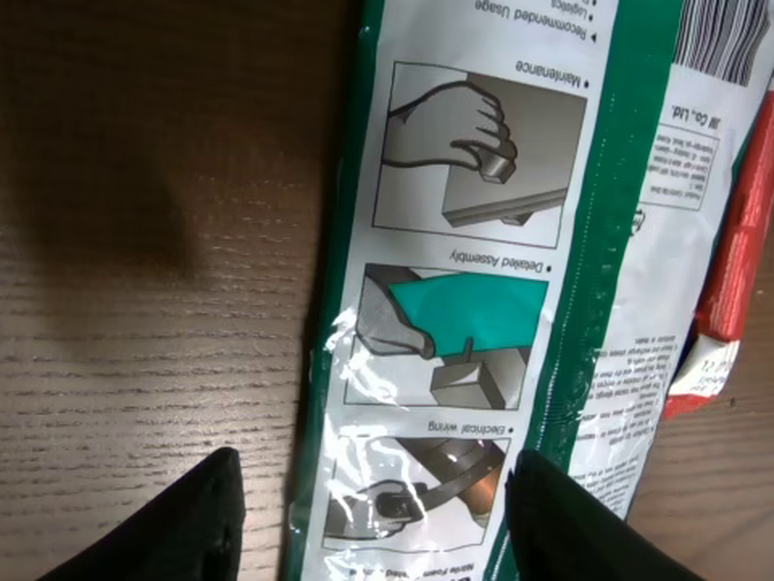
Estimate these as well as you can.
### Determine if the end effector, advanced 40 millimetres along its pointing direction, would still be short of the package seen at (553,113).
A: Yes B: No
A

### is it lined up with the package seen at (553,113) within 30 millimetres or not
A: No B: Yes
A

### How much higher or lower than the tool line is the barcode seen at (726,25), as seen by the wrist camera?
A: up by 75 millimetres B: down by 75 millimetres
A

### How far away along the pointing direction is the barcode seen at (726,25) from the gripper fingertips?
A: 197 millimetres B: 44 millimetres C: 94 millimetres
C

### In the left-right direction, how far is the barcode seen at (726,25) from the fingers?
A: right by 100 millimetres B: left by 100 millimetres
A

